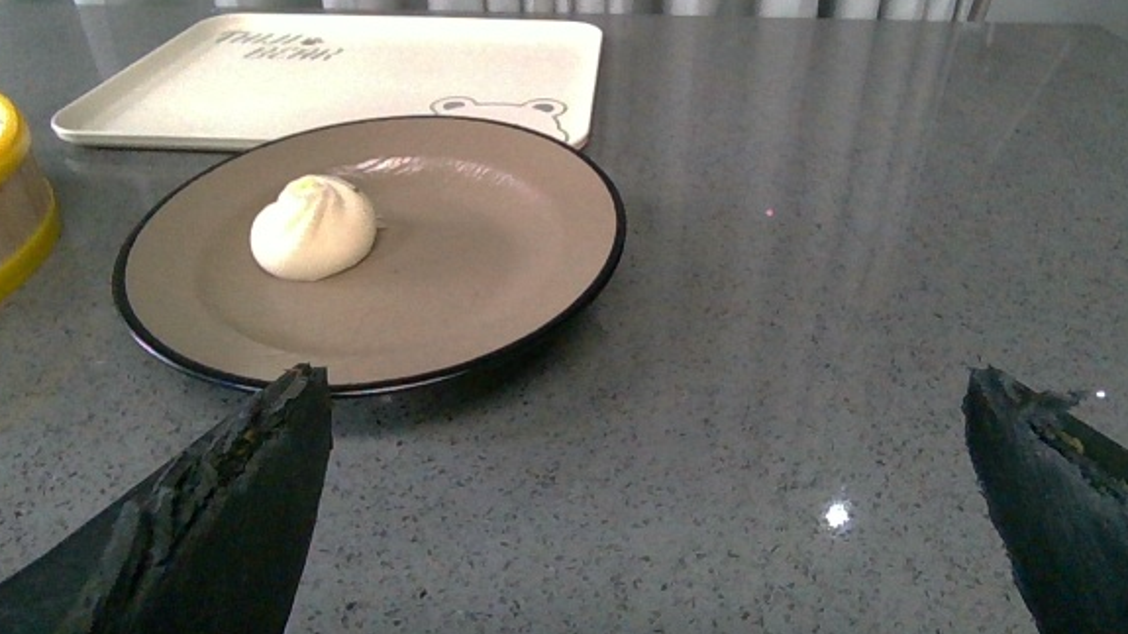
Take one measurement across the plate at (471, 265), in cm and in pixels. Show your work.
Real size ~ 21.6 cm
Edge pixels: (120, 310), (623, 204)
Size in pixels = sqrt((623 - 120)**2 + (310 - 204)**2) = 514 px
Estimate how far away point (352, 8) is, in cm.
78.6
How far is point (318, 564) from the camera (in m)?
0.26
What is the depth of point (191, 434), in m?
0.31
